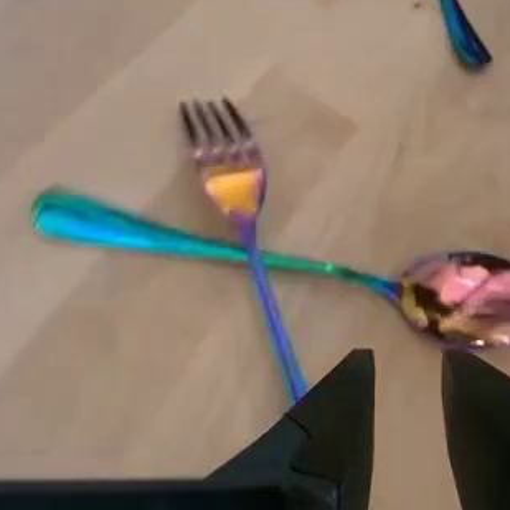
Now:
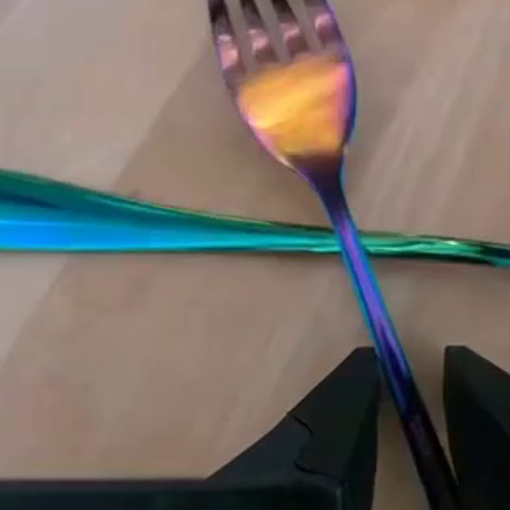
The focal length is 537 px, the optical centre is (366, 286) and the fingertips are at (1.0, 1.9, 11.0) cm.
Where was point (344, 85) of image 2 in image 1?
[259, 180]
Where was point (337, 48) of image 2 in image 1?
[256, 161]
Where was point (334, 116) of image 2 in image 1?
[253, 195]
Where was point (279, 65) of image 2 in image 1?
[225, 164]
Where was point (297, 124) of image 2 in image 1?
[233, 195]
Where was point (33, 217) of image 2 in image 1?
[92, 222]
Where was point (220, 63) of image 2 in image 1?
[192, 156]
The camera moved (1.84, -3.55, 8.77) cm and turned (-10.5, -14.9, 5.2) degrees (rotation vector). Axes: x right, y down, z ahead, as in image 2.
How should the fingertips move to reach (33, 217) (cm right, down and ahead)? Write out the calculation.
Match in image 1: (92, 222)
Lens distortion: small
Without the rotation = (92, 222) rotated by (10.5, 14.9, -5.2) degrees = (236, 147)
Parallax in x = 236 - 33 = 203 px
Pixels from centre = 236 - 366 = -130 px
Depth = (focal length × move right - pixels from centre × move ahead) / parallax = (537 × 1.84 - (-130) × 8.77) / 203 = (988.08 - (-1140.1)) / 203 = 2128.18 / 203 = 10.5 cm
Right of the camera = (x - centre x) × depth / focal length = (33 - 366) × 10.5 / 537 = -6.5 cm
Down from the camera = (y - centre y) × depth / focal length = (217 - 286) × 10.5 / 537 = -1.3 cm
From the fingertips = (right, down, depth) - fingertips = (-6.5, -1.3, 10.5) - (1.0, 1.9, 11.0) = (-7.5, -3.2, -0.5) cm
If I closed now, would that point be between the fingertips? no
